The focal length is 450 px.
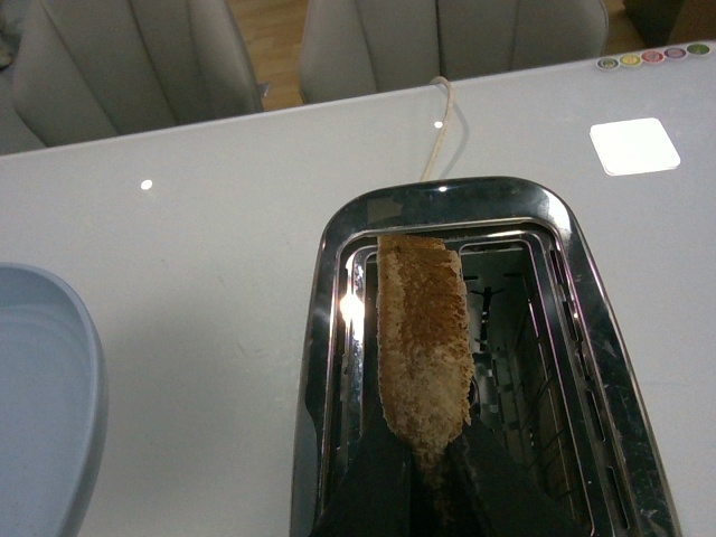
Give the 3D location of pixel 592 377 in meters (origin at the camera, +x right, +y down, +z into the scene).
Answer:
(0.102, 0.046, 0.195)

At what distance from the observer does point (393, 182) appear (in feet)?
1.786

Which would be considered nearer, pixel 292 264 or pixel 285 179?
pixel 292 264

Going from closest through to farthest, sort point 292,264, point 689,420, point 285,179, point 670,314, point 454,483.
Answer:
point 454,483, point 689,420, point 670,314, point 292,264, point 285,179

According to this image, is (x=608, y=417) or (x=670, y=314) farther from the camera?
(x=670, y=314)

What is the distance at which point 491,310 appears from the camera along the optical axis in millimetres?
300

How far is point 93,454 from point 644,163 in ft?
1.851

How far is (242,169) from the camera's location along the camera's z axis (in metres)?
0.608

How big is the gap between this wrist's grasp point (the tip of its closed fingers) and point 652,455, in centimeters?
13.9

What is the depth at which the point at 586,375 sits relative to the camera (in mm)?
196

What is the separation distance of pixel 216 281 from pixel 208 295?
0.065ft

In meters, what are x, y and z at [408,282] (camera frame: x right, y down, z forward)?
(0.011, 0.002, 0.099)

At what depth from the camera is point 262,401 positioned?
419 mm

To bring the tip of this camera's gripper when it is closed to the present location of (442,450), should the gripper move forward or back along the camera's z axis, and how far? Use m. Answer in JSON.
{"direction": "back", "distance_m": 0.023}

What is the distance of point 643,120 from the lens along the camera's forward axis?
0.526 metres

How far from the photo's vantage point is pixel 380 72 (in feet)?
2.549

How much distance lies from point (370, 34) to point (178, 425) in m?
0.655

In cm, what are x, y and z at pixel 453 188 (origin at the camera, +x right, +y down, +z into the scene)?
(5.7, -5.2, 26.9)

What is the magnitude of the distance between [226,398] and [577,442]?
1.086ft

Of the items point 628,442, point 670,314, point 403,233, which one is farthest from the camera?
point 670,314

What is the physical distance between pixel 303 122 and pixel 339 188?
0.487 feet

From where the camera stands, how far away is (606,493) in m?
0.170

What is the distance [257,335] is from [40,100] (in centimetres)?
72.0

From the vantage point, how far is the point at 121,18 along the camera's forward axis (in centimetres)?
77.7

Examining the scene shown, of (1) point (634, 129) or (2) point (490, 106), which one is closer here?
(1) point (634, 129)

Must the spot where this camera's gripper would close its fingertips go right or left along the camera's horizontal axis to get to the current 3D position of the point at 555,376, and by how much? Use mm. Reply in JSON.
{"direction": "right", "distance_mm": 82}

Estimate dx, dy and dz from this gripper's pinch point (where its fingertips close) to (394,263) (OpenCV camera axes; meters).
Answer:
(0.000, -0.025, 0.003)
